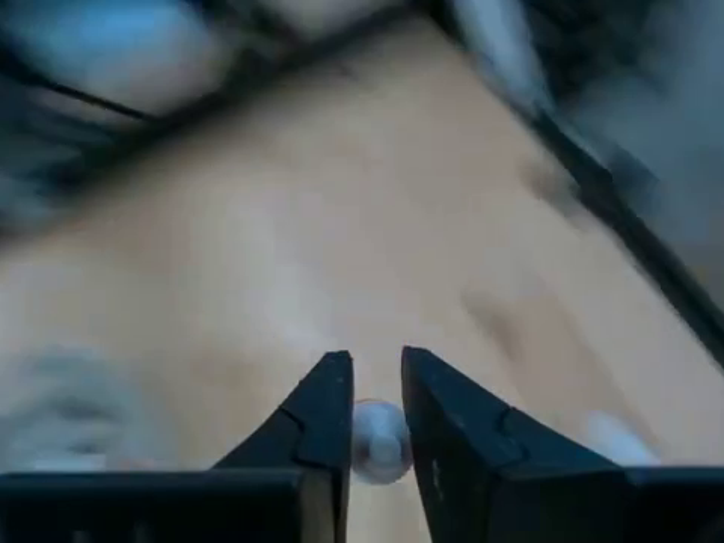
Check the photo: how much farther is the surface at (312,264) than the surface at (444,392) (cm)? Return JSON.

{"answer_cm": 23}

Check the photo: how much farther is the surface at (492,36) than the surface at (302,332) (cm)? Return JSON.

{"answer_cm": 5}

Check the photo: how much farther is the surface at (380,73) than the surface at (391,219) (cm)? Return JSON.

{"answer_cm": 6}

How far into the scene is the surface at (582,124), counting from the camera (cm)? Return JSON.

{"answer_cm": 31}

